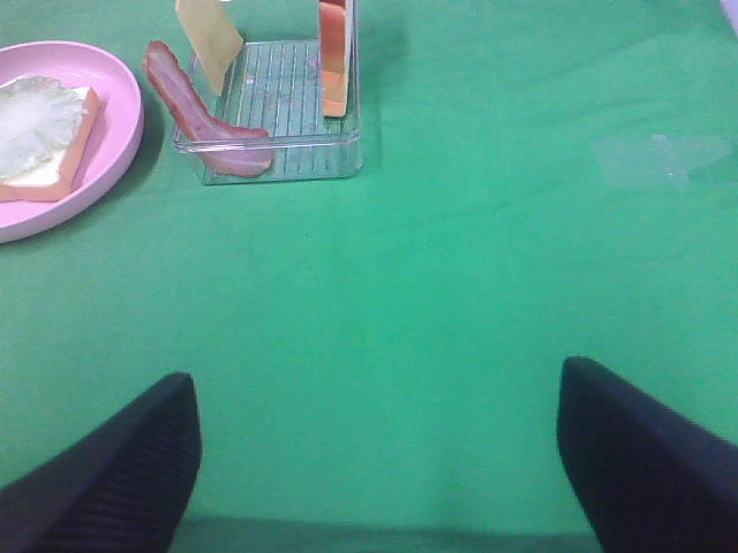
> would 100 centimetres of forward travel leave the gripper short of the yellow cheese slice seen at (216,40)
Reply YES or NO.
NO
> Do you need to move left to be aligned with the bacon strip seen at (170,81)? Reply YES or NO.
YES
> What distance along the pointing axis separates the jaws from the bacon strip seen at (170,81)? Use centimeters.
roughly 30.7 centimetres
